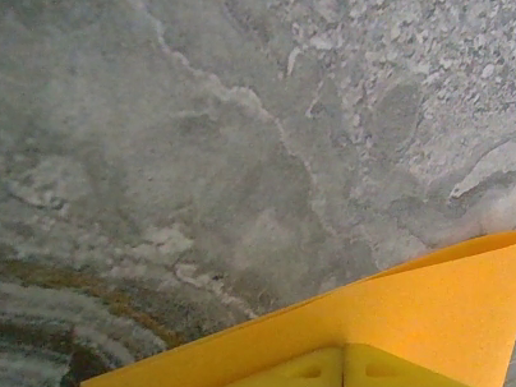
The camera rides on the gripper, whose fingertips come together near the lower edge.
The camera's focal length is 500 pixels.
Input: Compute the depth of the orange paper sheet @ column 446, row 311 in camera coordinates. Report lengths in mm.
Output: 107 mm
Input: What side-to-side motion aligns the claw with the orange paper sheet? Report lengths in mm.
Output: 23 mm right
